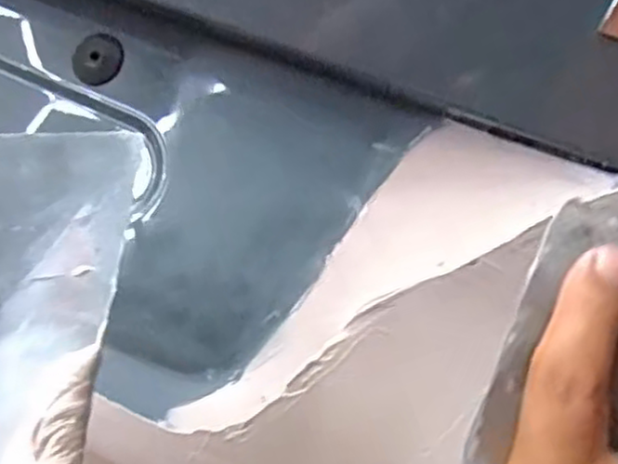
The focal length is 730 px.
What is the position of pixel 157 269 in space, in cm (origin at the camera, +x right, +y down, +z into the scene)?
(-8.0, 2.0, 38.2)

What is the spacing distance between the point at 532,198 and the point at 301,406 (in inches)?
5.27

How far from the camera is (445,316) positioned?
33.9cm

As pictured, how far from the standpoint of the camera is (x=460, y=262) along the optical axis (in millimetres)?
337

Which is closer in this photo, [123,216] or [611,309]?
[123,216]

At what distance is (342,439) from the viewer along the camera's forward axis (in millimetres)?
344

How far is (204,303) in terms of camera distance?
37.6cm

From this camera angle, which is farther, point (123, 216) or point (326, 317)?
point (326, 317)

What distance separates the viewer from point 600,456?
0.806ft

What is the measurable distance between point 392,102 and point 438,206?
0.060 m

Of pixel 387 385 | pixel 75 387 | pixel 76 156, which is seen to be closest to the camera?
pixel 75 387

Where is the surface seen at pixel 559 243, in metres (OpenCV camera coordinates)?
(0.082, 0.004, 0.276)

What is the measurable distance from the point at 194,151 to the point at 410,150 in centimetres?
11.2

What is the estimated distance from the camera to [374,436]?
0.342m

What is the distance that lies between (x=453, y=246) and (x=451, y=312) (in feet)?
0.093

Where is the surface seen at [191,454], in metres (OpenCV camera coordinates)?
(-0.056, 0.107, 0.347)

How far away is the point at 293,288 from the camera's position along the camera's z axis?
1.212 feet

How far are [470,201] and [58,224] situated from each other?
0.185 metres

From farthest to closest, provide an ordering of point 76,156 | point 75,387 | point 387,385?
point 387,385, point 76,156, point 75,387

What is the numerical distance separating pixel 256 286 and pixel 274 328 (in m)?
0.023

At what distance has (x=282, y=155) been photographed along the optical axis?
1.263ft

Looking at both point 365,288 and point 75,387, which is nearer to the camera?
point 75,387

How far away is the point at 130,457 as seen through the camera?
1.133ft
